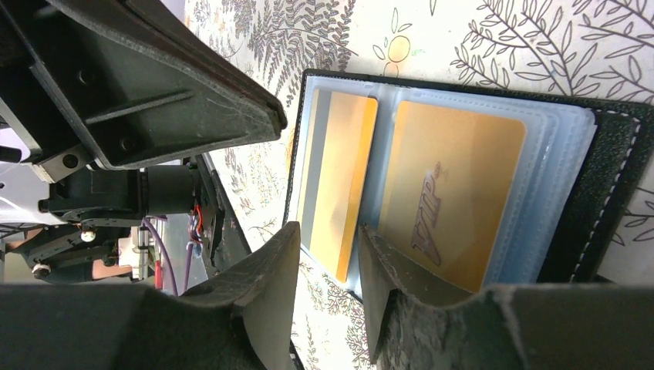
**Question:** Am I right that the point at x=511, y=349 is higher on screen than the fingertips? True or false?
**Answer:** False.

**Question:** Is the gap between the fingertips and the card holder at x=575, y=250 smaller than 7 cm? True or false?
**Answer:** false

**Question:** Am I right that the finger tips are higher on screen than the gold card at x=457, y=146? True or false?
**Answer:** False.

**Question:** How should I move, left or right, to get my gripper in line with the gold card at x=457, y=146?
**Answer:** That's right.

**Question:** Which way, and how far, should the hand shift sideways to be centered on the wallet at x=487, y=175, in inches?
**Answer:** I'd say 1.8 in to the right.

